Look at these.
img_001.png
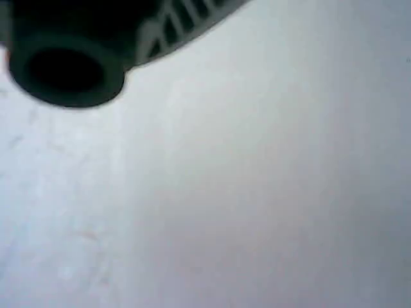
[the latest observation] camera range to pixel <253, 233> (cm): 22.7
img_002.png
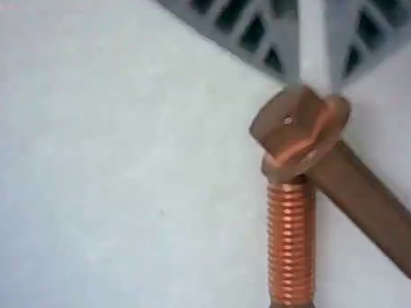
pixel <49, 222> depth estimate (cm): 15.9
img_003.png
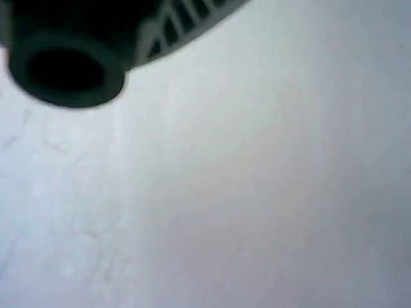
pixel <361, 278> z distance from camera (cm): 22.4
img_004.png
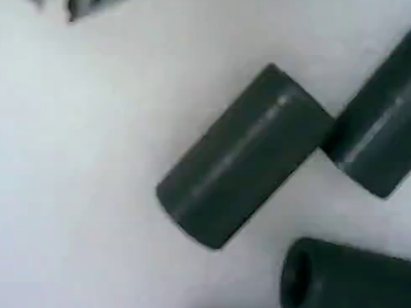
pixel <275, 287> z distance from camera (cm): 16.0
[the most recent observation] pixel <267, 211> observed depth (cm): 17.0
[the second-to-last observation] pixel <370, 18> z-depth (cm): 21.6
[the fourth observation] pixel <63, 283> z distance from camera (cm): 16.1
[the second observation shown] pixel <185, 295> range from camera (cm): 15.6
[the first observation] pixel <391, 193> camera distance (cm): 22.4
